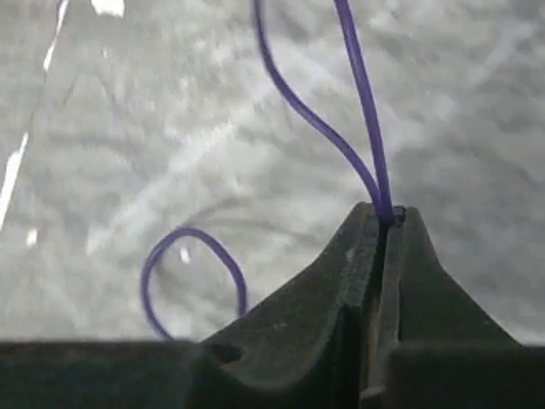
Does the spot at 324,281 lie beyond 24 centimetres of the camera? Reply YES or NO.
NO
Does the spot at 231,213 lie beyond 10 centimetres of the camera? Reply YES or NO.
YES
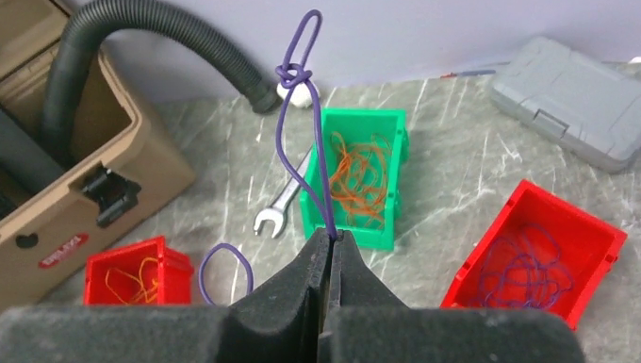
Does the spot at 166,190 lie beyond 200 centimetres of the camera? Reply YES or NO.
NO
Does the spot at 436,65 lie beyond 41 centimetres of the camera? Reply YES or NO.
YES
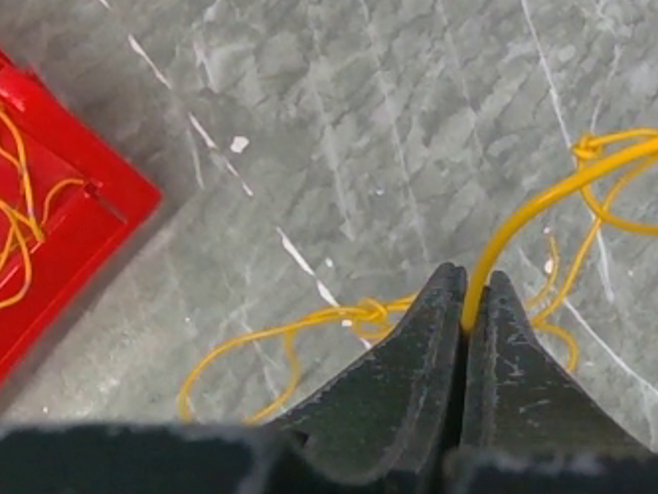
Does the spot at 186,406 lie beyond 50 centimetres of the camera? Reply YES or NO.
NO
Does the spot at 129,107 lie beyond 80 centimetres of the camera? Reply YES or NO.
NO
